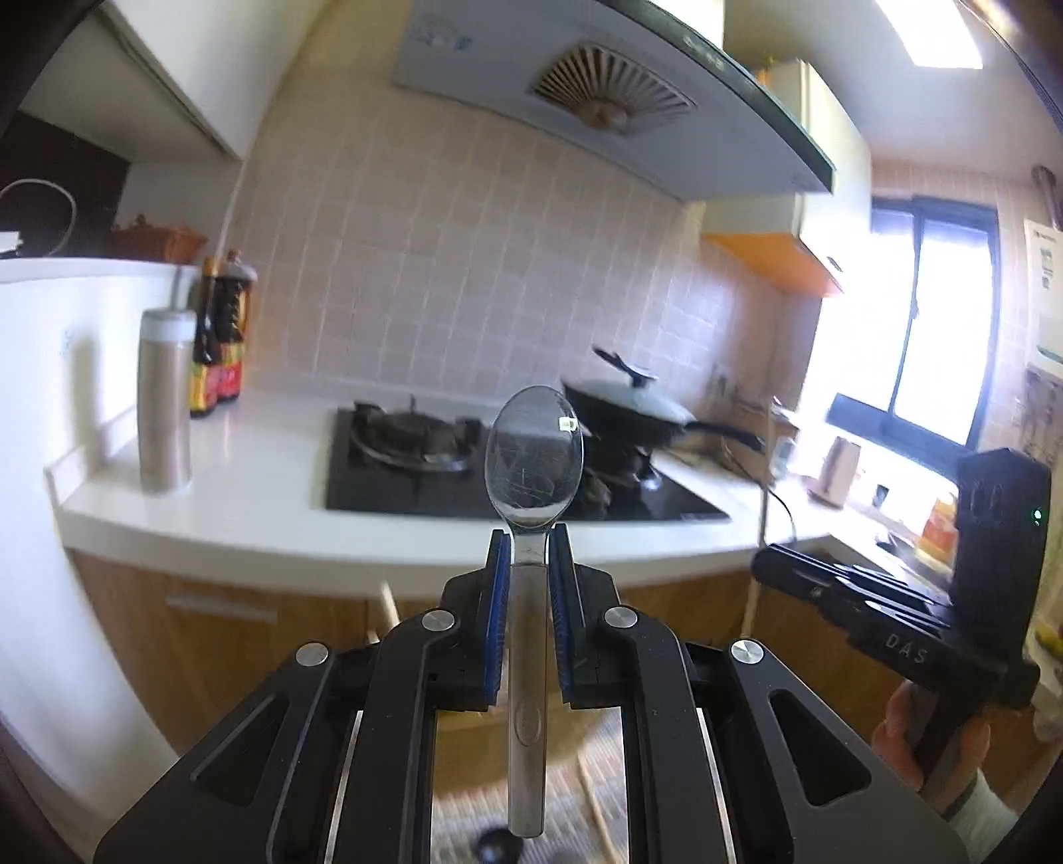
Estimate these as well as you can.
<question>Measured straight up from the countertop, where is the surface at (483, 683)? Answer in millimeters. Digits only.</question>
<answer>181</answer>
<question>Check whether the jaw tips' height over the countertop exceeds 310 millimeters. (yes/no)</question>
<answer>No.</answer>
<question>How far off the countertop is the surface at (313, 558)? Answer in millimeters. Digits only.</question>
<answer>0</answer>
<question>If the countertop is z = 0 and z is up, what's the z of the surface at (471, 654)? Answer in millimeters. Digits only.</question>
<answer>181</answer>
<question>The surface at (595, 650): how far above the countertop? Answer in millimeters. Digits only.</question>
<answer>189</answer>
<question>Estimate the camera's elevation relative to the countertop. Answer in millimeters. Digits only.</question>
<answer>243</answer>
